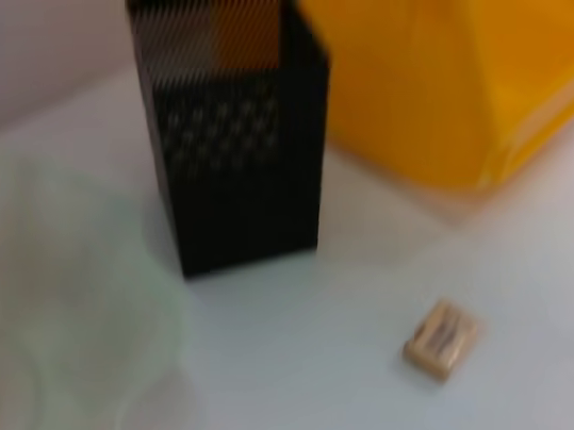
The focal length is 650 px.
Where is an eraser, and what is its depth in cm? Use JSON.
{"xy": [440, 338], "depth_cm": 28.4}
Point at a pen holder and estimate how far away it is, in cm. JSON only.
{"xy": [236, 149], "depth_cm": 27.0}
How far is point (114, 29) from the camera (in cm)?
41.5
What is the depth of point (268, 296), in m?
0.315
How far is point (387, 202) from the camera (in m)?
0.357
